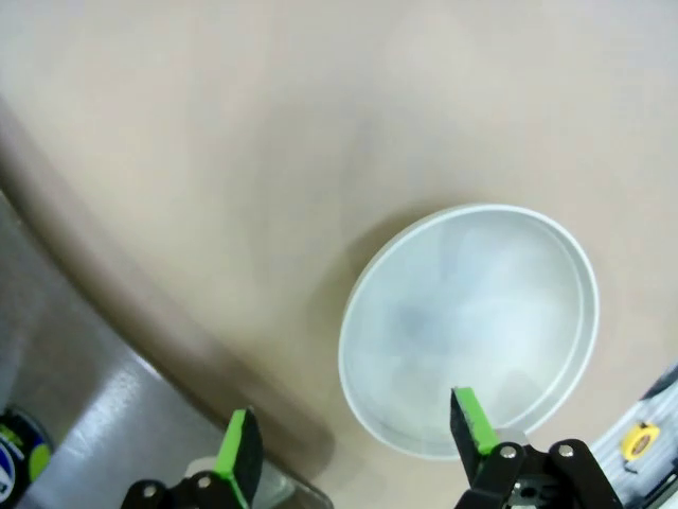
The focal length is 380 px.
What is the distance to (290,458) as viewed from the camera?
0.209 meters

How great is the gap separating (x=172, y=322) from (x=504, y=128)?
0.193 m

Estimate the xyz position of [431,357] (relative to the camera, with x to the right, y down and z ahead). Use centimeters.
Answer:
(4.9, 5.1, 19.4)

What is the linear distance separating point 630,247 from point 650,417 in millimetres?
437

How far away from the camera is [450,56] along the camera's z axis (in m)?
0.158

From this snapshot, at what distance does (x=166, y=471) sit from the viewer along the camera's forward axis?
208mm

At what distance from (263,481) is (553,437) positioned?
0.196 m

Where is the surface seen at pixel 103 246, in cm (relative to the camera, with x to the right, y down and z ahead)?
(-12.2, -0.7, 17.3)

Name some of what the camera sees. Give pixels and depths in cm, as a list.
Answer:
- bowl (471,322): 19.0 cm

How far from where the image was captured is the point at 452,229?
0.580ft

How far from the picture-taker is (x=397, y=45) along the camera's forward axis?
0.512 ft

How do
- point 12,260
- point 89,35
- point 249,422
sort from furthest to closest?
1. point 12,260
2. point 89,35
3. point 249,422

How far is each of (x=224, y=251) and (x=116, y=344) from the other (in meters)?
0.085

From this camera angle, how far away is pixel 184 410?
0.643ft

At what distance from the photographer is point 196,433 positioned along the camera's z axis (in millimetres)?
200

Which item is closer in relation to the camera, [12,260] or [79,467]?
[12,260]

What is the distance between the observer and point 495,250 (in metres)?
0.181
